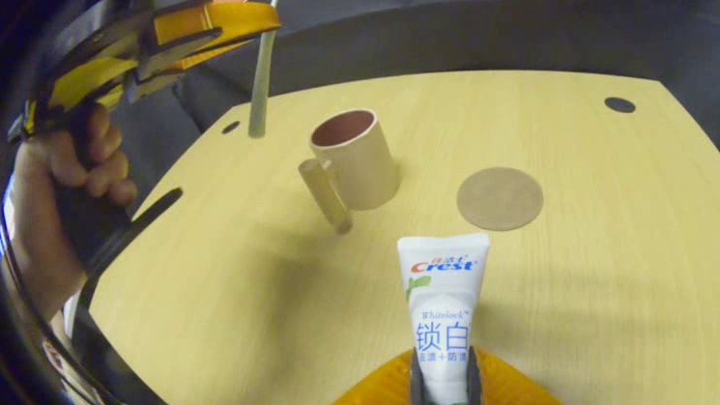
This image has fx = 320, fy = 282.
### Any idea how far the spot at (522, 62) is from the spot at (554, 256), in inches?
Around 19.7 inches

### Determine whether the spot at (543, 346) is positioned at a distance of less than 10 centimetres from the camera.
No

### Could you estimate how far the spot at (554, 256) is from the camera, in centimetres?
Around 24.0 centimetres

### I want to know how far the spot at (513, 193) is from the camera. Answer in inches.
Around 12.2 inches

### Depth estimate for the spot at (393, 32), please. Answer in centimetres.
Around 57.4 centimetres

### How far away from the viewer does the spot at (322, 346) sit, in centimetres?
Around 26.6 centimetres

